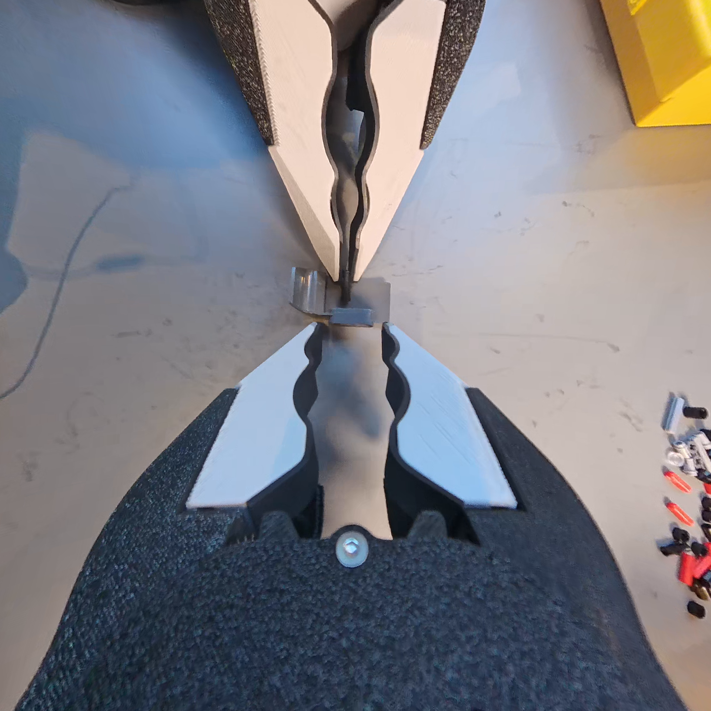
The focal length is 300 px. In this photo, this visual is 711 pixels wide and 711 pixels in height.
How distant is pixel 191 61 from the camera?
0.543 ft

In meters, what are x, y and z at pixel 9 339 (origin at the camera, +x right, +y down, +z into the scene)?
(-0.157, -0.007, 0.136)

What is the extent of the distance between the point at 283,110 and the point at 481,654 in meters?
0.15

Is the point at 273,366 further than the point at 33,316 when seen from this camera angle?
No

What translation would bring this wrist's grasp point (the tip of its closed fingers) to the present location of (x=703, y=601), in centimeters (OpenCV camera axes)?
(20.7, 16.0, 2.4)

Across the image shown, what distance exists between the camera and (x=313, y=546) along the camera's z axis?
52 mm

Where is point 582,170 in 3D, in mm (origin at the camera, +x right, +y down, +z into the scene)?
(153, -125, 201)

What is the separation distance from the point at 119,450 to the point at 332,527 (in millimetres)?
106

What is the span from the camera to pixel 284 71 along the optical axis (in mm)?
101

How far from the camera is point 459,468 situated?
69 mm

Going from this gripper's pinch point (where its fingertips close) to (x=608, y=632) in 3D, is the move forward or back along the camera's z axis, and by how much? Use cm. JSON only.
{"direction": "back", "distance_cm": 10.7}

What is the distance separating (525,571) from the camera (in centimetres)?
5.2

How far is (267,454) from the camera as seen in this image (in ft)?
0.24

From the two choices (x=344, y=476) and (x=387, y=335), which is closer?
(x=387, y=335)

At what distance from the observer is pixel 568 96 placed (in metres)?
0.21

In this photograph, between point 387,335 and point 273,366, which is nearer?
point 273,366

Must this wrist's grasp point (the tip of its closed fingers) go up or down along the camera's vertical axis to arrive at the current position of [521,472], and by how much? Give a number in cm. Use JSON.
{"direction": "down", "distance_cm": 4.1}

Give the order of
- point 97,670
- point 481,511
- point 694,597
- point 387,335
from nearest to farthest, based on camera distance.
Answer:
point 97,670 → point 481,511 → point 387,335 → point 694,597

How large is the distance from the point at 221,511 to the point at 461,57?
0.530ft

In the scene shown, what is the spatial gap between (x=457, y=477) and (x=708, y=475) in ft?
0.75

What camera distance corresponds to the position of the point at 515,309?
18.1 centimetres

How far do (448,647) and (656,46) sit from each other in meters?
0.32

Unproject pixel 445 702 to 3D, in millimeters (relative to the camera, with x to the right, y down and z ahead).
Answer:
(11, 43, 37)

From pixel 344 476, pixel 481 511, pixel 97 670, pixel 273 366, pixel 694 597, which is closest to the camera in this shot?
pixel 97 670

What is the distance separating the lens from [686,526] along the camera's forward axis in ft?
0.59

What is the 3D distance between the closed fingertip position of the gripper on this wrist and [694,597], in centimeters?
25.5
